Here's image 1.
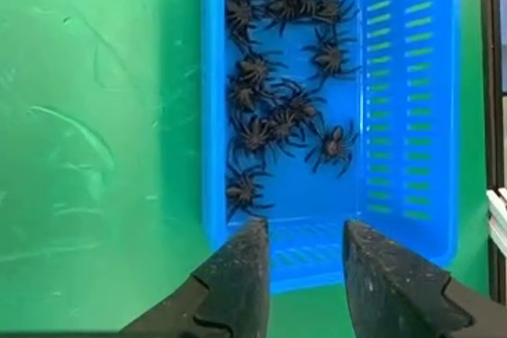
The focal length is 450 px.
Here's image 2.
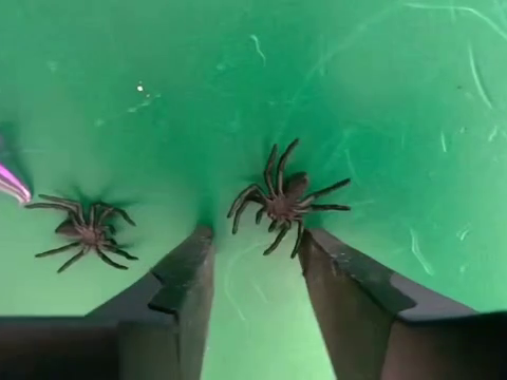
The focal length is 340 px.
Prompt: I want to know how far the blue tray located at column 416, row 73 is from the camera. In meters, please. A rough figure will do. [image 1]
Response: I'd estimate 0.21 m.

